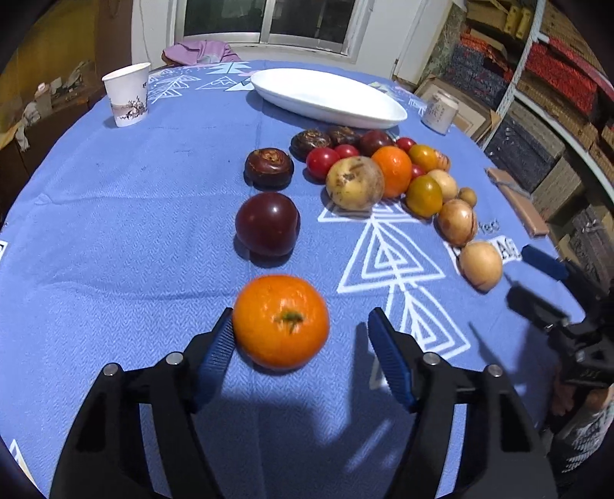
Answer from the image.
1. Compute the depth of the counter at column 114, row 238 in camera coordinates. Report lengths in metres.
0.131 metres.
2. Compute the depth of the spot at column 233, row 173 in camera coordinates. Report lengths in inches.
7.5 inches.
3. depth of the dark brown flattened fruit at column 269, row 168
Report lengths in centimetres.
17.6 centimetres.
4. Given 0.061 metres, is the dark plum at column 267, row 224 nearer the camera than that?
Nope.
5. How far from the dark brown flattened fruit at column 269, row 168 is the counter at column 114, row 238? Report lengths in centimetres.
13.1 centimetres.
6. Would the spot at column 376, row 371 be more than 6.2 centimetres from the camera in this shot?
Yep.
